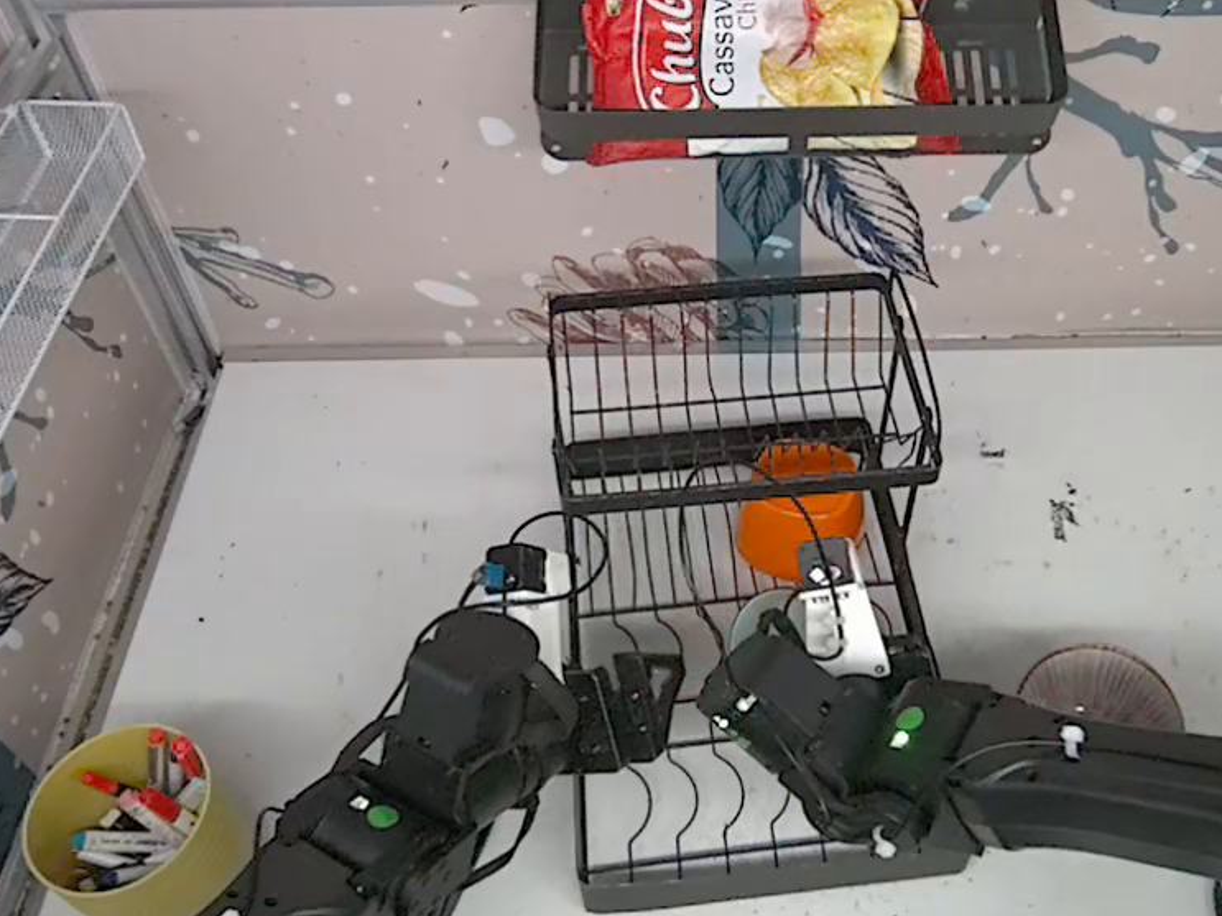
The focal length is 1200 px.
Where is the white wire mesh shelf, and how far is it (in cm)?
(20, 216), 89.7 cm
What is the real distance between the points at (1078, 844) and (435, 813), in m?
0.326
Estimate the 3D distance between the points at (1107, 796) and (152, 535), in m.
0.953
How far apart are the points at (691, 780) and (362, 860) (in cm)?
37.0
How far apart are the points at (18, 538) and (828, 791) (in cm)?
71.8
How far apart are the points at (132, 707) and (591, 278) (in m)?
0.575
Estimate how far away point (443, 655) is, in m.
0.622
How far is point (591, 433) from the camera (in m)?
1.111
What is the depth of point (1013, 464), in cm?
114.3
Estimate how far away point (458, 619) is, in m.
0.657
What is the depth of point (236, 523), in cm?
110.4
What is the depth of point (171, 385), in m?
1.257
